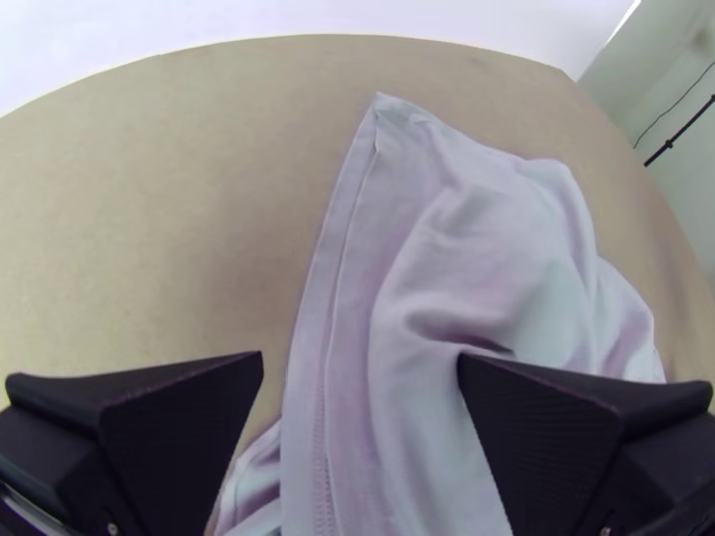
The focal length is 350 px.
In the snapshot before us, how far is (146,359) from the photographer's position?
0.12m

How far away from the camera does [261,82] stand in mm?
212

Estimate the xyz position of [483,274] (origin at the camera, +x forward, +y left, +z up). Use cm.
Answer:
(14.4, -5.5, -0.3)

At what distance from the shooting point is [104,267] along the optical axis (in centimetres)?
13.1

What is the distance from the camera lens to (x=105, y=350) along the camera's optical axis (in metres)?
0.12

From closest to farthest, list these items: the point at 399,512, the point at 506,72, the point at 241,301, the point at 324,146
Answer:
the point at 399,512 → the point at 241,301 → the point at 324,146 → the point at 506,72

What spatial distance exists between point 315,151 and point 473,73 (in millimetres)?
236

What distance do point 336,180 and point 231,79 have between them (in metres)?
0.12

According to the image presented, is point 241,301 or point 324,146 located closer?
point 241,301

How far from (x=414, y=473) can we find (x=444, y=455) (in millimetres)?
13

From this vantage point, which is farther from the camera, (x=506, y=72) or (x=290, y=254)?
(x=506, y=72)

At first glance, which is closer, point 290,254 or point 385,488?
point 385,488

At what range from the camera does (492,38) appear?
1.274 feet

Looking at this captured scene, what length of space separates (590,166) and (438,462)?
0.36m

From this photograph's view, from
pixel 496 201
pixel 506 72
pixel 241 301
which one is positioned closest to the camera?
pixel 241 301

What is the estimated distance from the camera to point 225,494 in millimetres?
106

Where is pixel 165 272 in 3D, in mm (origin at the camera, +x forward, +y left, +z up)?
(140, 88, -2)

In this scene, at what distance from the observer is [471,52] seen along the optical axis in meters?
0.35

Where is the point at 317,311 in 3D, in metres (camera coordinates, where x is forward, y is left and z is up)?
(0.154, 0.018, -0.019)

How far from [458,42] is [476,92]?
6.11 inches

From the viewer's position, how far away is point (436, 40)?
13.97 inches

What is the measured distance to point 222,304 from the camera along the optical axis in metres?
0.14

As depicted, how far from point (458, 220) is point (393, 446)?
0.11 metres
